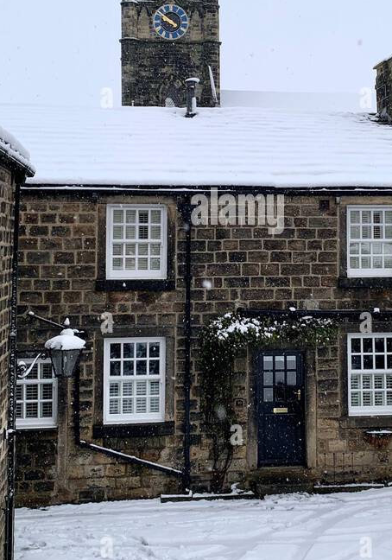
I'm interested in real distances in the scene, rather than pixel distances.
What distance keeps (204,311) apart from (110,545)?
4690 mm

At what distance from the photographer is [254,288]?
14.3 meters

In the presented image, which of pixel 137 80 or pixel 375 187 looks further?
pixel 137 80

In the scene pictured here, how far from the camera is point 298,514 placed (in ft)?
42.0

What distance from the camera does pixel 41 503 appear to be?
13713 mm

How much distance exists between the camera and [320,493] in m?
14.1

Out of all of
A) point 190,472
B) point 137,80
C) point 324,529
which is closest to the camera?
point 324,529

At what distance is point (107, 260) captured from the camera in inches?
552

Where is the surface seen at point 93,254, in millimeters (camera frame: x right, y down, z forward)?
(-1926, -494, 13893)

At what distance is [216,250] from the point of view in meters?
14.3

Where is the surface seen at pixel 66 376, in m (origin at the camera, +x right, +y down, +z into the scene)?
(-2.08, 1.55, 12.00)

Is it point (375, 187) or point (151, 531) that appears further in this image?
point (375, 187)

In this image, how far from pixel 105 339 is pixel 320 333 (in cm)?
415

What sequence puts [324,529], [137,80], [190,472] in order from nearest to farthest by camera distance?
[324,529]
[190,472]
[137,80]

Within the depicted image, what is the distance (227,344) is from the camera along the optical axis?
45.7 ft

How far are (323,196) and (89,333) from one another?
5.32 meters

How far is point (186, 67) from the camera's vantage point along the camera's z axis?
3929cm

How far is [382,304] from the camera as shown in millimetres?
14538

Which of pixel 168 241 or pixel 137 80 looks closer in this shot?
pixel 168 241

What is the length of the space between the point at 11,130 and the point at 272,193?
574cm

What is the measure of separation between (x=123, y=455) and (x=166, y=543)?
2.66 metres

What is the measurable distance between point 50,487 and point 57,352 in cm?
381

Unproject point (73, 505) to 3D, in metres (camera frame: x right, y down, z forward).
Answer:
(-2.23, 4.13, 13.70)
